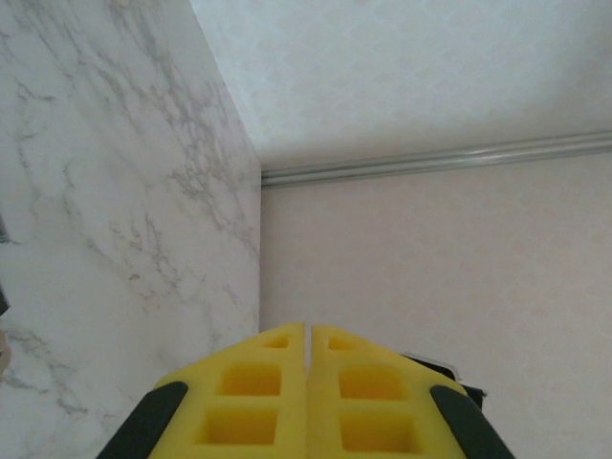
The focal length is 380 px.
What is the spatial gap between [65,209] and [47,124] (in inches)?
2.18

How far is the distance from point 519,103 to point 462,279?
352 millimetres

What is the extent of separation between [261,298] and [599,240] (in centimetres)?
68.6

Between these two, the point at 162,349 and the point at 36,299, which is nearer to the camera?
the point at 36,299

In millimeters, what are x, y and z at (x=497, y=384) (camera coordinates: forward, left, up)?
(660, -343, -279)

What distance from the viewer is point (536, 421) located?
2.067ft

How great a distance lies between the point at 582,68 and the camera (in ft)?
2.051

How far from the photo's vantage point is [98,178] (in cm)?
28.3

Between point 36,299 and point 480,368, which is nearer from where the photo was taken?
point 36,299

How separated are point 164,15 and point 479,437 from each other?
1.623ft

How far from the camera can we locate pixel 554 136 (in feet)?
2.624

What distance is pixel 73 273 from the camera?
0.248m

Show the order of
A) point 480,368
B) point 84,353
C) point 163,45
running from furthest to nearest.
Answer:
point 480,368, point 163,45, point 84,353

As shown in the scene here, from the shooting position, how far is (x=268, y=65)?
0.604m

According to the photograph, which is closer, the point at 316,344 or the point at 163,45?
the point at 316,344

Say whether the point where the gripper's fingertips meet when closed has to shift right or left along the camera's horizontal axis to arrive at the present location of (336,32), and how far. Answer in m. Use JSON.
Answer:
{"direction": "right", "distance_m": 0.045}

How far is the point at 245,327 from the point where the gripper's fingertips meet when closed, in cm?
55.3

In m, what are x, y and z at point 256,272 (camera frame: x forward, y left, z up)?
(0.727, 0.093, -0.085)

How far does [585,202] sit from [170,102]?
819mm

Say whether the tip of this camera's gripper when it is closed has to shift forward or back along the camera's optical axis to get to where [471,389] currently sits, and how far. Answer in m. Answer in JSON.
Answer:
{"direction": "forward", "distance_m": 0.139}

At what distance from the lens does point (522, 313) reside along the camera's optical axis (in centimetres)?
70.2

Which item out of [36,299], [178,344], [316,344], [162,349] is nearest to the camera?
[316,344]

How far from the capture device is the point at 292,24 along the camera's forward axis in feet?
1.766

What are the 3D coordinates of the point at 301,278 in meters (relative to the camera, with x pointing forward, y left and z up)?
(0.787, 0.006, -0.106)

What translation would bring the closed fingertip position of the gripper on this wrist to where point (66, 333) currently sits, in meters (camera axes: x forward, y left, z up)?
(0.142, 0.153, -0.038)

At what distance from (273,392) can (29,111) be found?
24.4cm

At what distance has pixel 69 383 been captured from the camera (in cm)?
23.6
